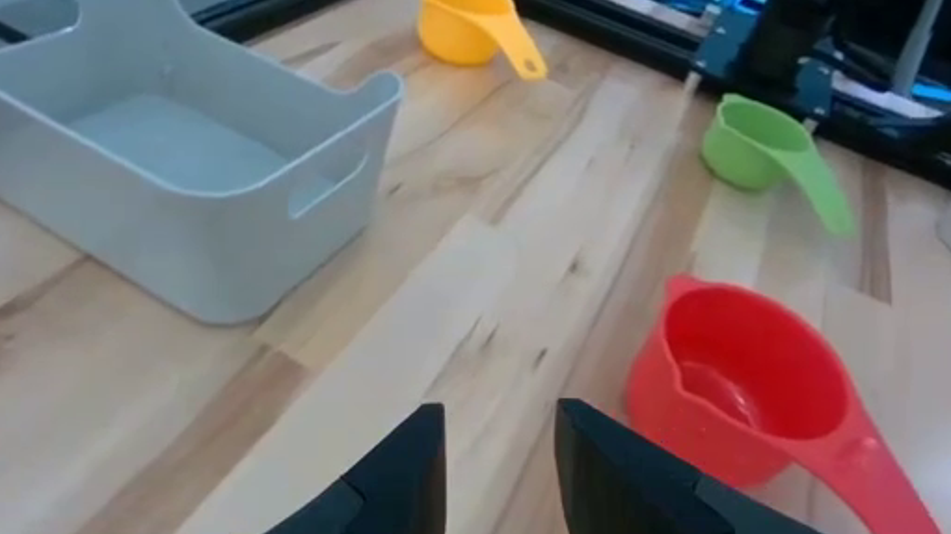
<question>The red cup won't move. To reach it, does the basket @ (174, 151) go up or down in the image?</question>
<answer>Down</answer>
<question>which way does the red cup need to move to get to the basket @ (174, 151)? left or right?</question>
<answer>Left</answer>
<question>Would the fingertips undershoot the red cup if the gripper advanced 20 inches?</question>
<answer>No</answer>
